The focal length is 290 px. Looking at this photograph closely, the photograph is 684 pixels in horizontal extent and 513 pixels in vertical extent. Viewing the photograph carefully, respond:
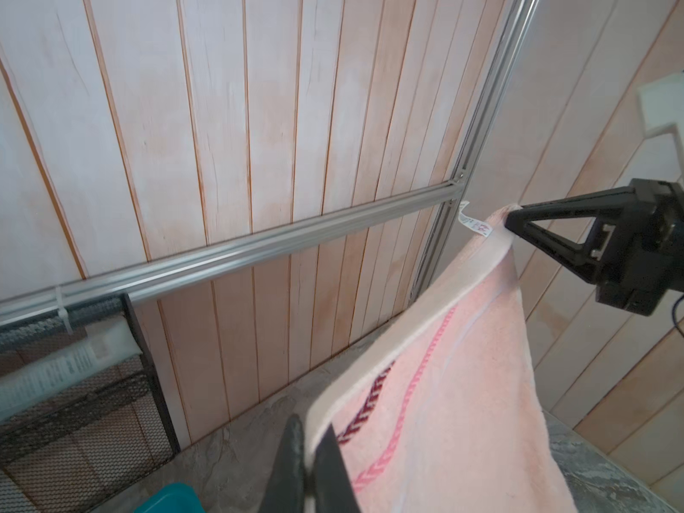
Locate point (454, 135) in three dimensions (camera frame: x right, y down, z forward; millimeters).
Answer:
(247, -254, 692)

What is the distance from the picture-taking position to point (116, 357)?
0.225 metres

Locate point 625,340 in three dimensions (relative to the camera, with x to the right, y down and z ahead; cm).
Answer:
(56.5, 16.0, 64.9)

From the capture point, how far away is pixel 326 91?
0.412 meters

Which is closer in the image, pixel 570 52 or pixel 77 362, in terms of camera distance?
pixel 77 362

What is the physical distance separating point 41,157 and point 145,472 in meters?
0.493

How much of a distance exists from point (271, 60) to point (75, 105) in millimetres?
207

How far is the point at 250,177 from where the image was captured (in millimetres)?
382

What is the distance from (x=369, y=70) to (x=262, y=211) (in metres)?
0.259

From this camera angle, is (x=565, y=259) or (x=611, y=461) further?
(x=611, y=461)

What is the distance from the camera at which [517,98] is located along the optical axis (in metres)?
0.665

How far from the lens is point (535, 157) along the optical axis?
671mm

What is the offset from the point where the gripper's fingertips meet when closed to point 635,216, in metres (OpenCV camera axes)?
(0.217, -0.079, 0.139)

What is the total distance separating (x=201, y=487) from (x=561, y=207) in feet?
2.010

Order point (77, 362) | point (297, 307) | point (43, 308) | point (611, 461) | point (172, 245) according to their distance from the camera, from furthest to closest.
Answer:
point (611, 461) → point (297, 307) → point (172, 245) → point (43, 308) → point (77, 362)

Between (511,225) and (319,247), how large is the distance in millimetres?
325

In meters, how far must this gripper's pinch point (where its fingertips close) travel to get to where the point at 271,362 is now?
0.532

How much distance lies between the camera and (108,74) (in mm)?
238

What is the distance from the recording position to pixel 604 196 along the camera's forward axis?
25.6 centimetres

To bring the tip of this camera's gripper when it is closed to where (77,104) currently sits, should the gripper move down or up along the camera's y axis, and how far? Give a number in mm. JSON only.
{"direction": "up", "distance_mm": 178}

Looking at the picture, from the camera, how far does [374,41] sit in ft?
1.426

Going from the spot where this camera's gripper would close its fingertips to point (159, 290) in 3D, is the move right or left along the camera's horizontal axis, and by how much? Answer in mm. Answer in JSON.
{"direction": "left", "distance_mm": 201}

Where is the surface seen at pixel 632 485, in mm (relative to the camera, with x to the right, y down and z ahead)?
(560, 417, 620)

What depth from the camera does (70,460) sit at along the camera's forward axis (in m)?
0.351

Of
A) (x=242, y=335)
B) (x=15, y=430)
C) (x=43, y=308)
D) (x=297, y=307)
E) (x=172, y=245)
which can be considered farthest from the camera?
(x=297, y=307)

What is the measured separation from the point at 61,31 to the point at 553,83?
2.523ft

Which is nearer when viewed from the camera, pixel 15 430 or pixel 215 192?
pixel 15 430
